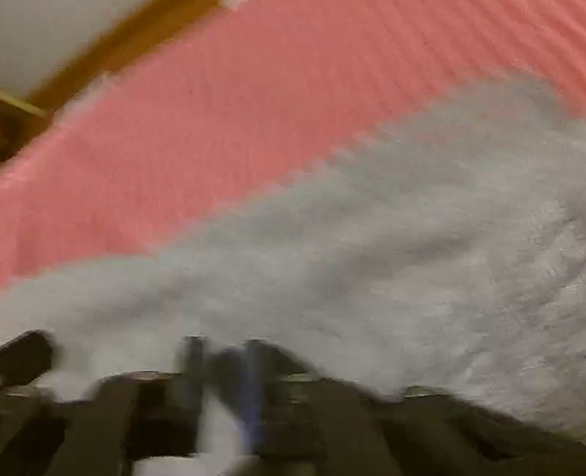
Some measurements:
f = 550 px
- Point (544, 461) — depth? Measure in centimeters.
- Point (544, 461) sits about 6.7 cm away.
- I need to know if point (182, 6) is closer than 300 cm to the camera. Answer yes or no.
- Yes.
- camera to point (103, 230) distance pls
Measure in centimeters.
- About 33.6 cm from the camera.
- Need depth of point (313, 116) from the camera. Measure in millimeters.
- Looks like 285 mm.
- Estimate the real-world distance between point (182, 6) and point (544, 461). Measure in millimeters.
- Best guess: 1732 mm.
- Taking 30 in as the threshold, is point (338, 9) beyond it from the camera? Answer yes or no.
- No.
